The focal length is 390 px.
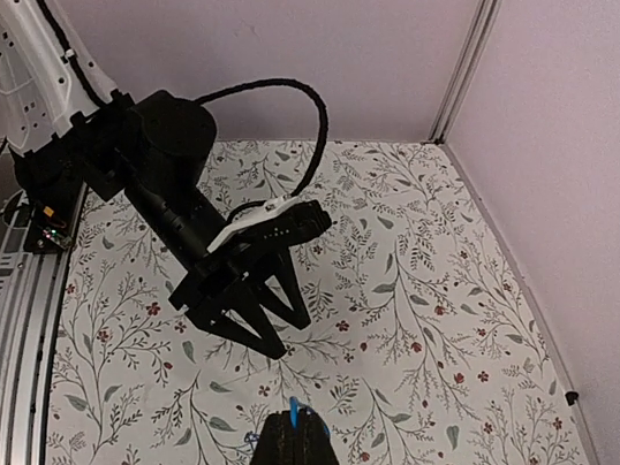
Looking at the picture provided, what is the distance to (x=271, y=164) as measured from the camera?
2.282 feet

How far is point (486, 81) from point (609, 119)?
30.2cm

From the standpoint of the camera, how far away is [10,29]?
251 mm

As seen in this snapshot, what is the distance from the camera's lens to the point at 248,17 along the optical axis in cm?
60.0

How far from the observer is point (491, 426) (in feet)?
1.432

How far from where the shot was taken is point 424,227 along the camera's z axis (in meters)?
0.649

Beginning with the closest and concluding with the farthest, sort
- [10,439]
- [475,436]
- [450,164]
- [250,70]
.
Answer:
[10,439] < [475,436] < [250,70] < [450,164]

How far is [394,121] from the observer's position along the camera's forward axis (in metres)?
0.833

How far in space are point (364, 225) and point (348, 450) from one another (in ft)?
1.152

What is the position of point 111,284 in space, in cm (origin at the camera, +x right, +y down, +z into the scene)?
(-27.1, 7.3, 48.7)

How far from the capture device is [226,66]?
26.20 inches

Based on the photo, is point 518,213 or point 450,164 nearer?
point 518,213

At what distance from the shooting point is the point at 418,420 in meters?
0.435

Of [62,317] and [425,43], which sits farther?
[425,43]

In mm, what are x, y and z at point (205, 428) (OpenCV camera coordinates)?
(-115, 222, 393)

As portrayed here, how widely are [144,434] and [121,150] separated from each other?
1.012ft

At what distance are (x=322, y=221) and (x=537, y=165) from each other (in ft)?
1.617

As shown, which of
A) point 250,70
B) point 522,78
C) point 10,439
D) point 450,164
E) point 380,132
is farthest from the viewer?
point 380,132

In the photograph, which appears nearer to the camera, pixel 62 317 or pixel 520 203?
pixel 62 317

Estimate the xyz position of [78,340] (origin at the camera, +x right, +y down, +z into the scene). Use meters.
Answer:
(-0.292, 0.139, 0.427)

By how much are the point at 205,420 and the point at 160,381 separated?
7.2 centimetres

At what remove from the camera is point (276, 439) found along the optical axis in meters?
0.079

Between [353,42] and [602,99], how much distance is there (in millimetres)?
446
